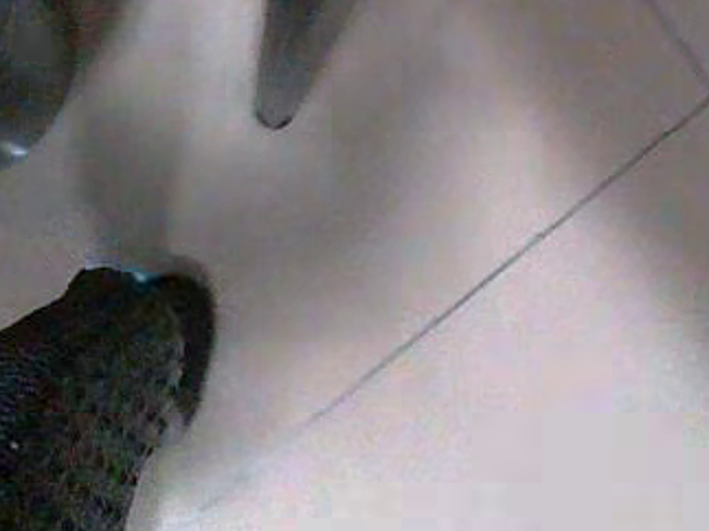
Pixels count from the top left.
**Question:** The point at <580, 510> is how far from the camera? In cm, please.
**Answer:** ~63.5 cm.

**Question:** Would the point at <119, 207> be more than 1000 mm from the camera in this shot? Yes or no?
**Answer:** No.

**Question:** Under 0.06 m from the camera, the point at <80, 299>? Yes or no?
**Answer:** No.

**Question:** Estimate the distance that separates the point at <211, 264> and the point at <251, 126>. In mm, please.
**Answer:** ~96 mm.

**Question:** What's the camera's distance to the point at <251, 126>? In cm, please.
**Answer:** ~58.6 cm.

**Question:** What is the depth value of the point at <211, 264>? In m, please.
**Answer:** ~0.596 m.

